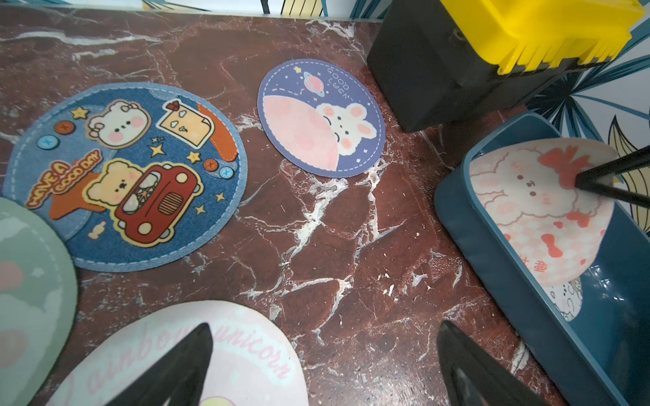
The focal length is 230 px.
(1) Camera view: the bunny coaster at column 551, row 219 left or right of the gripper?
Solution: Pretty sure it's right.
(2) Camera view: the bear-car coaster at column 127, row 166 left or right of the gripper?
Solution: Pretty sure it's left.
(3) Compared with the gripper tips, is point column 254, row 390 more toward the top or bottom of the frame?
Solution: Point column 254, row 390 is closer to the bottom edge than the gripper tips.
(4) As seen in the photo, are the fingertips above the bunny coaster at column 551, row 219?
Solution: No.
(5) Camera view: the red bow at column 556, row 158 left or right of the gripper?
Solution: Pretty sure it's right.
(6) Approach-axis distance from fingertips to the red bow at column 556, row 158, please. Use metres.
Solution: About 0.206 metres along the axis.
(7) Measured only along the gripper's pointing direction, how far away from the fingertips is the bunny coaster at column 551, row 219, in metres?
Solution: I'd say 0.165 metres.
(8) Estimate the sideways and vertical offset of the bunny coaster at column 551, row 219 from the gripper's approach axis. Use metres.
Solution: Move the gripper 0.265 metres right and 0.048 metres down.
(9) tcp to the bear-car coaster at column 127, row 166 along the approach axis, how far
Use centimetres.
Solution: 13.7 centimetres along the approach axis.
